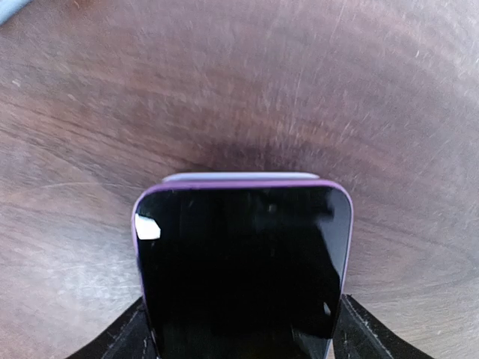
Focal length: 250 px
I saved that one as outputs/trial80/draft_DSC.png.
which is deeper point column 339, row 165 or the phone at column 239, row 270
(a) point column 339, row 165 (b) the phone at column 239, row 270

a

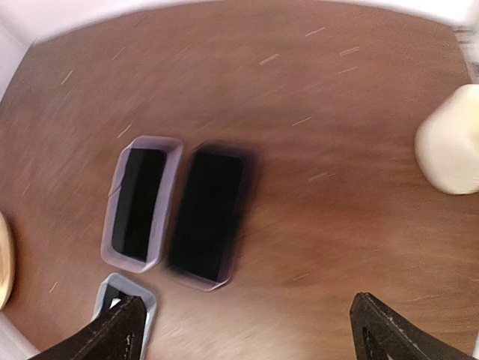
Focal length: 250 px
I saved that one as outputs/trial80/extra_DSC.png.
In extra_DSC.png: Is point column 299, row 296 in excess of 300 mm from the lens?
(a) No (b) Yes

a

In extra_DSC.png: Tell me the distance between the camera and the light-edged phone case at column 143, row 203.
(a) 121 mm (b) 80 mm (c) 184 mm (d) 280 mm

d

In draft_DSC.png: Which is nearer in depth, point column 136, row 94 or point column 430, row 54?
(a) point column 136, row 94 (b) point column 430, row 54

a

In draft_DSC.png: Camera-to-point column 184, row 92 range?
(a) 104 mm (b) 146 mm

a

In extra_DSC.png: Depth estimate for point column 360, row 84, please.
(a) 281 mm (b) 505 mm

a

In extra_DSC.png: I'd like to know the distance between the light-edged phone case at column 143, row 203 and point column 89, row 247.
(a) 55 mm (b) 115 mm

b

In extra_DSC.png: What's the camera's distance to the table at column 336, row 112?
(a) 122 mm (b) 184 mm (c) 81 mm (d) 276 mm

d

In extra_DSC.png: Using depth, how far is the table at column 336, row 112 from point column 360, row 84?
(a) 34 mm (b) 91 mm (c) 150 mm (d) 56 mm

d

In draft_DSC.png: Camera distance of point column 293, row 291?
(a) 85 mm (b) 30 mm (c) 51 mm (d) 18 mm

a

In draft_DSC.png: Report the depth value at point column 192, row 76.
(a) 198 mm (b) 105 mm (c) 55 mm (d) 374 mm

b

